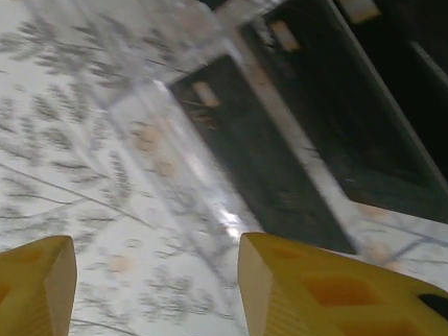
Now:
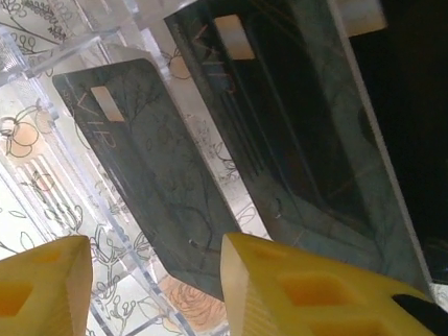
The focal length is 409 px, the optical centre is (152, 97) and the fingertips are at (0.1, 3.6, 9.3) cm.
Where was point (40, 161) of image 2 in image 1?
[160, 153]
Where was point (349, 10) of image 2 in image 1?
[353, 5]
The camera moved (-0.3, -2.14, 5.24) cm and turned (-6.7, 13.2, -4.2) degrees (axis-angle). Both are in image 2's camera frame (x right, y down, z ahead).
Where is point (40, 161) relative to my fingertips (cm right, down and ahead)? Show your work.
Match in image 1: (160, 153)
Lens distortion: small
With the camera's turn undone = (160, 153) rotated by (6.7, -13.2, 4.2) degrees = (62, 102)
Shift in y = 102 - 161 = -59 px
Pixels from centre = 102 - 97 = 5 px
Depth = (focal length * move down - pixels from centre * move ahead) / shift = (409 * (-2.14) - 5 * 5.24) / (-59) = (-875.26 - 26.2) / (-59) = -901.46 / (-59) = 15.3 cm
Right of the camera = (x - centre x) * depth / focal length = (40 - 152) * 15.3 / 409 = -4.2 cm
Down from the camera = (y - centre y) * depth / focal length = (161 - 97) * 15.3 / 409 = 2.4 cm
From the fingertips = (right, down, depth) - fingertips = (-4.2, 2.4, 15.3) - (0.1, 3.6, 9.3) = (-4.3, -1.2, 6.0) cm
Would closing now pinch that exact spot? no
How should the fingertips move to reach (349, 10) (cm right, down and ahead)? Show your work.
Match in image 1: (353, 5)
Lens distortion: small
With the camera's turn undone = (353, 5) rotated by (6.7, -13.2, 4.2) degrees = (258, -26)
Shift in x = 258 - 349 = -91 px
Pixels from centre = 258 - 152 = 106 px
Depth = (focal length * move right - pixels from centre * move ahead) / shift = (409 * (-0.3) - 106 * 5.24) / (-91) = (-122.7 - 555.44) / (-91) = -678.14 / (-91) = 7.5 cm
Right of the camera = (x - centre x) * depth / focal length = (349 - 152) * 7.5 / 409 = 3.6 cm
Down from the camera = (y - centre y) * depth / focal length = (10 - 97) * 7.5 / 409 = -1.6 cm
From the fingertips = (right, down, depth) - fingertips = (3.6, -1.6, 7.5) - (0.1, 3.6, 9.3) = (3.5, -5.2, -1.8) cm
Would closing now pinch that exact spot? no
